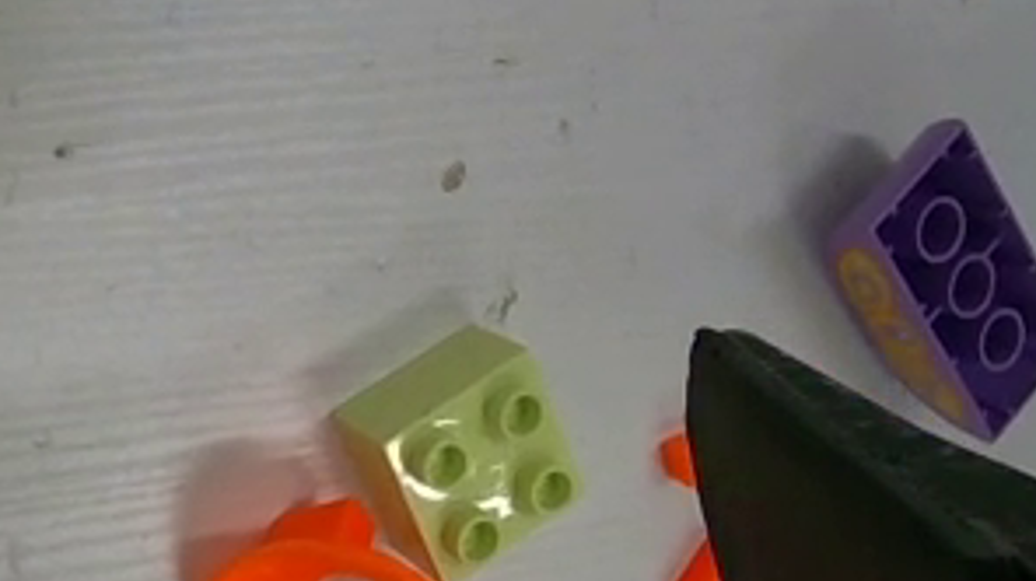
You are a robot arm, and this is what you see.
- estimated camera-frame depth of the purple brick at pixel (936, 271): 11 inches.
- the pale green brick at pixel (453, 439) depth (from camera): 9 inches.
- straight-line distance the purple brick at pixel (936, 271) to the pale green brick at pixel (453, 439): 5 inches.
